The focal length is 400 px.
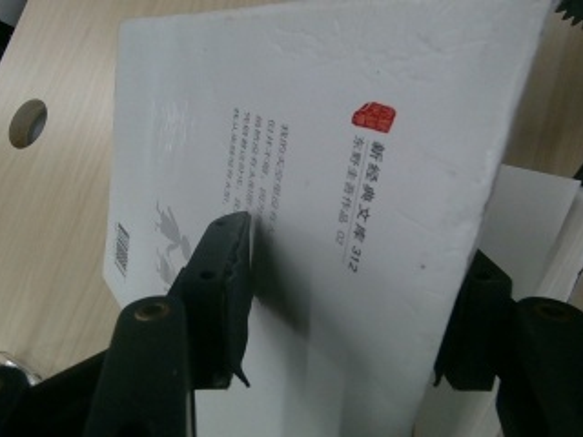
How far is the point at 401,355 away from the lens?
2.99 inches

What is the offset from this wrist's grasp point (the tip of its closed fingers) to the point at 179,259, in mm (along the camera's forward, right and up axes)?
(54, -56, -10)

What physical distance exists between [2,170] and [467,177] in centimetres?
42.7

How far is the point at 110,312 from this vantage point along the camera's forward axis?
0.913 feet

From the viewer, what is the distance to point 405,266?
7.4 cm

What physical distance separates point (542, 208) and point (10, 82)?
474mm

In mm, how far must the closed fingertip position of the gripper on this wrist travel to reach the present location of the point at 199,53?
80

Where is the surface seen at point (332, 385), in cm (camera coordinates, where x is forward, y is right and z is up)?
(8.9, 0.9, -3.8)

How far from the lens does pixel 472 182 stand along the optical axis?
0.064m

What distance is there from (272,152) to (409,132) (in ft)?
0.130

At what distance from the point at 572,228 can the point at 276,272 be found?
0.099 metres

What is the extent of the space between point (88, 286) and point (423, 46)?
293 millimetres

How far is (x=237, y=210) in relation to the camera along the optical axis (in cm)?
12.3

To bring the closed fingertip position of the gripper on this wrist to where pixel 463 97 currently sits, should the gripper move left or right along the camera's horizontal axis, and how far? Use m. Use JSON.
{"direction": "right", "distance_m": 0.020}

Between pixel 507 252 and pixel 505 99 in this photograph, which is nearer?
pixel 505 99

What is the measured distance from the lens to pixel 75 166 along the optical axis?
1.081ft

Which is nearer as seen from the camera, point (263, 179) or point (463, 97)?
point (463, 97)

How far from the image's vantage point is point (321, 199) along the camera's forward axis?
9.0cm

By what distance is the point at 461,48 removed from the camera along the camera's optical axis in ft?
0.217

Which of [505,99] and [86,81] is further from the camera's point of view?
[86,81]

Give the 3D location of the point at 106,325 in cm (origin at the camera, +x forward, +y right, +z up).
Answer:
(27.6, -13.0, -7.5)

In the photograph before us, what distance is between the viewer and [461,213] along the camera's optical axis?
6.5cm

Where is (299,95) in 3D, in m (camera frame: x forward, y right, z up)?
(0.093, 0.002, 0.029)

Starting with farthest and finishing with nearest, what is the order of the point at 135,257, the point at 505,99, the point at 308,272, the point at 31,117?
1. the point at 31,117
2. the point at 135,257
3. the point at 308,272
4. the point at 505,99

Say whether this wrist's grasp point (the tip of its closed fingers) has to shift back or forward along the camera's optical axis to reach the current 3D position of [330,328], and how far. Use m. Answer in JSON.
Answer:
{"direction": "back", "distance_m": 0.025}

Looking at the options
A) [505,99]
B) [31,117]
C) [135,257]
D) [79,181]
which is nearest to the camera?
[505,99]
